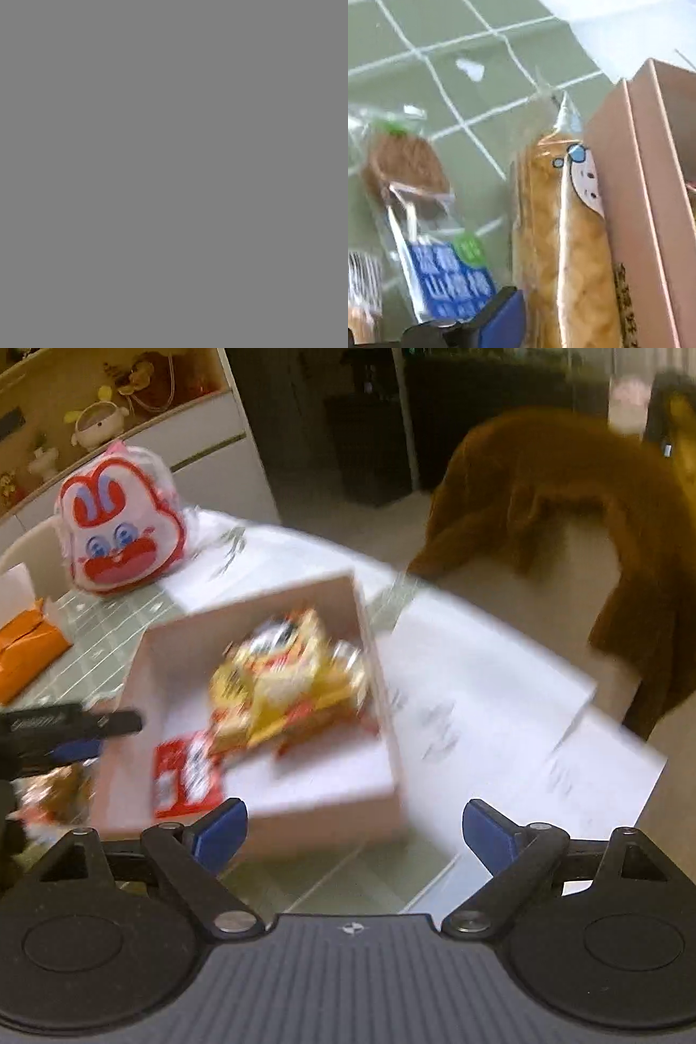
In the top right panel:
Could you work out the distance between the blue-labelled lollipop snack at x=428, y=228 and the pink box at x=660, y=218? (in cm) Answer in JSON.
=> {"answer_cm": 8.0}
Compute the norm of the vector from the spot at pixel x=448, y=133 to the long waffle biscuit pack at x=562, y=274. (in cm) Answer in JSON.
=> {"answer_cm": 9.3}
For this image, is the camera closer to the pink box at x=660, y=218 or not, when compared with the spot at pixel x=460, y=62? Answer in JSON.
=> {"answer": true}
Not the pixel distance, the real one: how far is the spot at pixel x=460, y=62 from the spot at pixel x=438, y=243? (in cm) Answer in JSON.
=> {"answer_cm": 10.9}
depth of the blue-labelled lollipop snack at x=428, y=228
(in cm) Answer in JSON.
=> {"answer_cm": 17.5}
Which is the more distant of the spot at pixel x=539, y=41 and the long waffle biscuit pack at x=562, y=274? Answer in JSON.
=> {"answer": "spot at pixel x=539, y=41"}
I'd like the distance from the camera to the spot at pixel x=670, y=160. (in cm) Answer in JSON.
=> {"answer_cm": 16.0}
